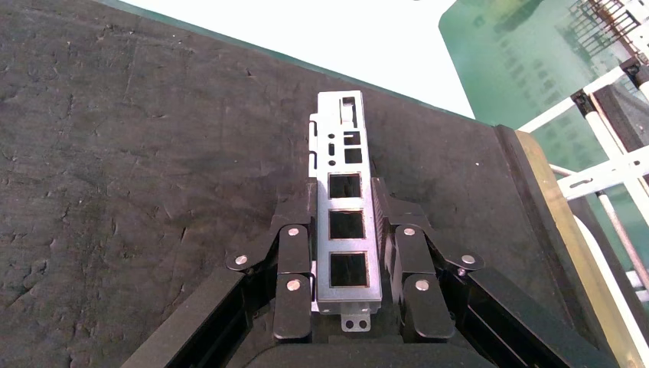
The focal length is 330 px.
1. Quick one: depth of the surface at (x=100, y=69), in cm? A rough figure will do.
18 cm
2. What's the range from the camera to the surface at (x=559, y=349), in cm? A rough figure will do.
7 cm
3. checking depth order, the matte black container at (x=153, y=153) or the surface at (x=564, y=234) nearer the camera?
The matte black container at (x=153, y=153)
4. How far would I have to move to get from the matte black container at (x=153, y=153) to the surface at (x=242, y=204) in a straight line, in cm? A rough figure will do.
5 cm
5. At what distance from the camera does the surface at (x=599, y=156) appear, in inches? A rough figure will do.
71 in
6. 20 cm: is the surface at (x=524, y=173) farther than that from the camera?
Yep
